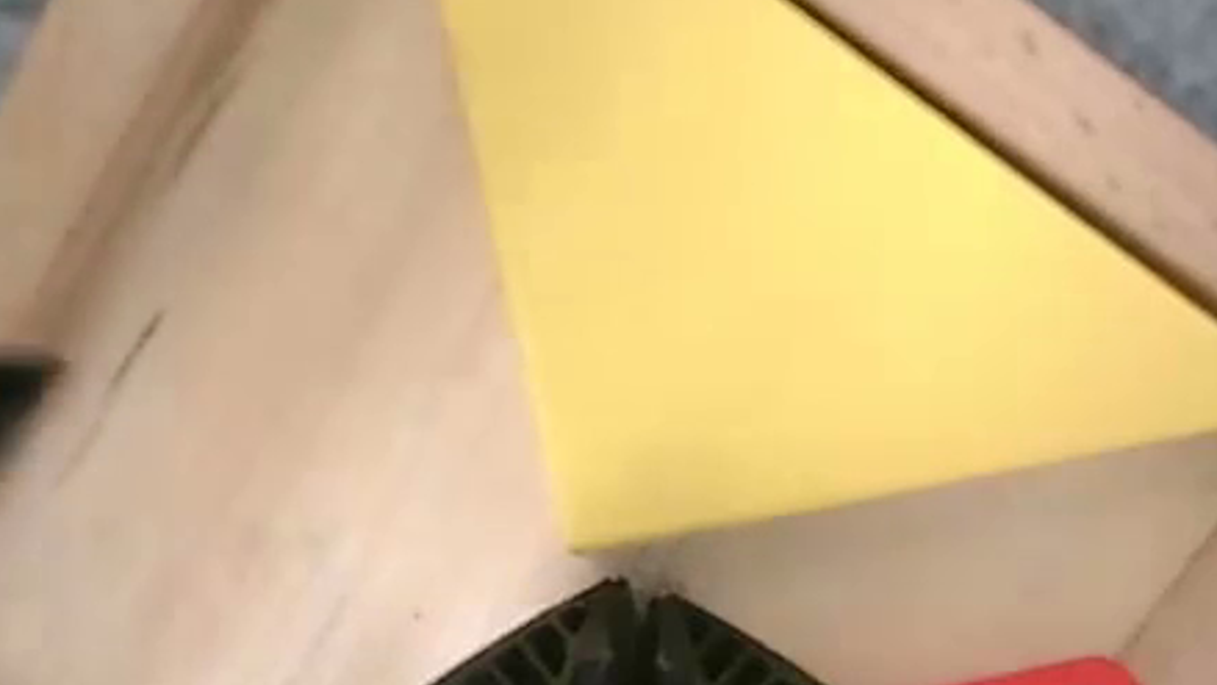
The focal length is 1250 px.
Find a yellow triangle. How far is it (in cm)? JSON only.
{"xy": [791, 300], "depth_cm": 11.1}
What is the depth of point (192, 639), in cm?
12.1
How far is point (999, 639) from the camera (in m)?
0.127
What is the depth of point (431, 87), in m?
0.111
